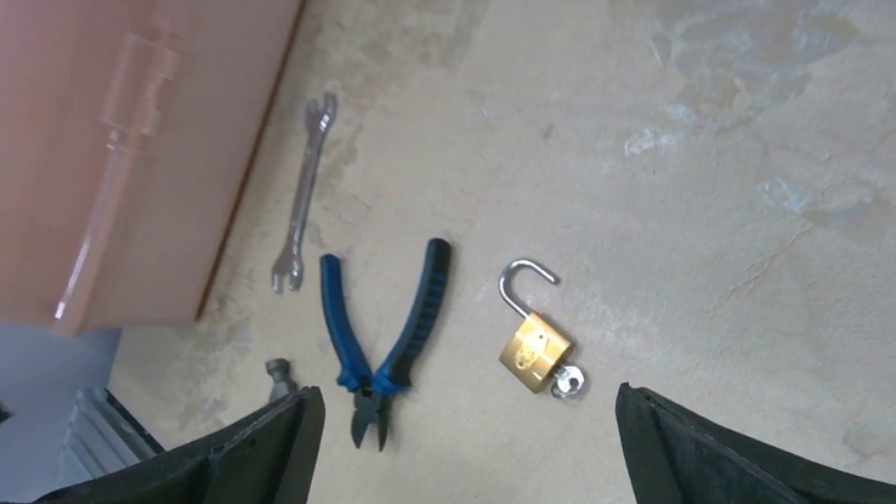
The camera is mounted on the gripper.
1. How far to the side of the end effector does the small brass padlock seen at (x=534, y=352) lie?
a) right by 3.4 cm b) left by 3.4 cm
a
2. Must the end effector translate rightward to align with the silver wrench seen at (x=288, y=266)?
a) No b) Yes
a
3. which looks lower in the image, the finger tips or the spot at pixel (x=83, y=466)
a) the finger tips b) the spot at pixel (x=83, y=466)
b
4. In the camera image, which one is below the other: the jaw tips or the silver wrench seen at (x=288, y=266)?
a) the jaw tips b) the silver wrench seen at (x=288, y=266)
a
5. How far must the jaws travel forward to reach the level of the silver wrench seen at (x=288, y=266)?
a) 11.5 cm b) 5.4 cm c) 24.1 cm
c
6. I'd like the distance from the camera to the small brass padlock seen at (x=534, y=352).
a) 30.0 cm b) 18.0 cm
a
